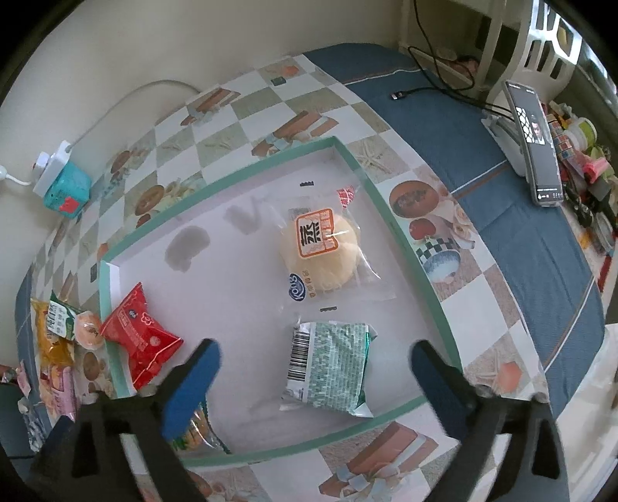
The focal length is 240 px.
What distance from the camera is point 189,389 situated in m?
0.075

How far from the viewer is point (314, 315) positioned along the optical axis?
182 millimetres

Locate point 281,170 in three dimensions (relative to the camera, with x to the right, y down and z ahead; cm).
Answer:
(-3.1, -9.8, 21.4)

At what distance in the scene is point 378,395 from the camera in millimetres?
160

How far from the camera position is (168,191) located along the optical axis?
0.241 metres

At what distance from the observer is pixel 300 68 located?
0.281 m

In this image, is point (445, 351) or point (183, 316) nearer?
point (445, 351)

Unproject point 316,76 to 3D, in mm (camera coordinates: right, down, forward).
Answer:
(5, -299, 273)

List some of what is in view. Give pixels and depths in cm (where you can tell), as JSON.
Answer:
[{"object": "green packet", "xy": [332, 371], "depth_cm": 14.4}, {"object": "red packet", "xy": [139, 340], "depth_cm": 15.3}, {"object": "stand", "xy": [513, 146]}, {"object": "teal-rimmed tray", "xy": [241, 174], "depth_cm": 20.1}, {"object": "wrapped bun", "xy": [321, 251], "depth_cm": 14.5}]

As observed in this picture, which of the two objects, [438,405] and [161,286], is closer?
[438,405]

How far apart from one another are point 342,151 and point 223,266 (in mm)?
151

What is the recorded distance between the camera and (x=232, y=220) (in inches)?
8.43

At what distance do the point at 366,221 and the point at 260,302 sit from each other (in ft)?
0.363

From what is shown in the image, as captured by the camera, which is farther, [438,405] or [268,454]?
[268,454]

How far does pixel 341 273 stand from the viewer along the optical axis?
153 millimetres

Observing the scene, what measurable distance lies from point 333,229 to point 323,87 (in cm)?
26.2

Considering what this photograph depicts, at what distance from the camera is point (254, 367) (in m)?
0.176

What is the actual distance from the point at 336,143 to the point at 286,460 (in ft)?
0.939
